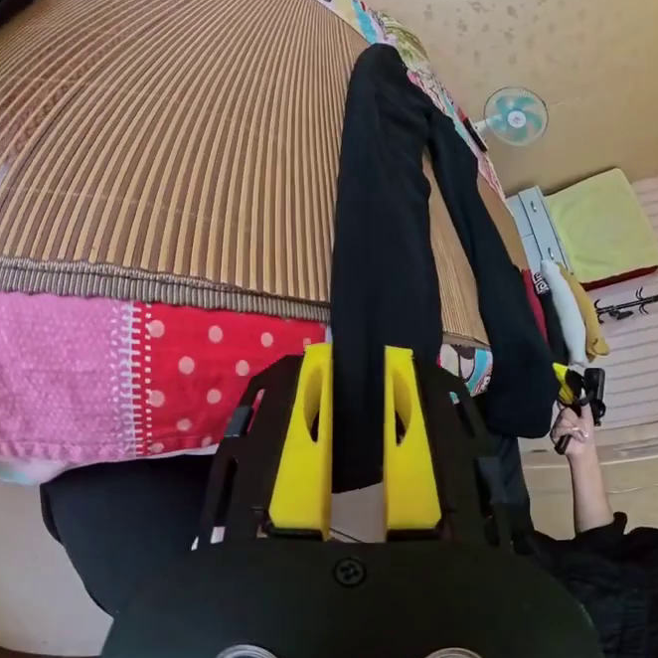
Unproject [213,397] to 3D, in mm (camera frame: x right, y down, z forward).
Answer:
(-63, 35, 143)

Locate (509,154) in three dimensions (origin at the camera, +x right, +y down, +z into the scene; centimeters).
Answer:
(129.7, -136.0, 161.3)

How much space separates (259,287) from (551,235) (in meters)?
2.533

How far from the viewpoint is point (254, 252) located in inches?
6.44

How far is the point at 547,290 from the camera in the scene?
2.289 ft

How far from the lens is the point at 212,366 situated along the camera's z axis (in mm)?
142

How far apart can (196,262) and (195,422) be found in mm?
85

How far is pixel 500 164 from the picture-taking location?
173.5 cm

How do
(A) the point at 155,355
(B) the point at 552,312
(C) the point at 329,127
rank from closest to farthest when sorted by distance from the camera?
(A) the point at 155,355
(C) the point at 329,127
(B) the point at 552,312

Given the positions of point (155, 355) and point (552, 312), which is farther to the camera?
point (552, 312)

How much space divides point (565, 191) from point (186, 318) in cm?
292.2

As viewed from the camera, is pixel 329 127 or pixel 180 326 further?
pixel 329 127

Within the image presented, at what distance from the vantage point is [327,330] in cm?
19.3

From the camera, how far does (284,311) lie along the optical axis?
17.0 cm

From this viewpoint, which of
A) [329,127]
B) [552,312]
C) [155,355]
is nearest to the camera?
[155,355]

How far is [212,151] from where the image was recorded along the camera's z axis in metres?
0.159

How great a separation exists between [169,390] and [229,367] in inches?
1.34

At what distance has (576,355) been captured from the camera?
24.20 inches

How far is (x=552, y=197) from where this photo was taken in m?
1.840

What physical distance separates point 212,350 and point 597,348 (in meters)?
1.014

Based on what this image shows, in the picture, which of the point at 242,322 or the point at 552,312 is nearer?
the point at 242,322

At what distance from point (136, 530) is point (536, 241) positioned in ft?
8.658

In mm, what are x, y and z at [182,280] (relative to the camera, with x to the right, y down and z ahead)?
(-75, -25, 134)
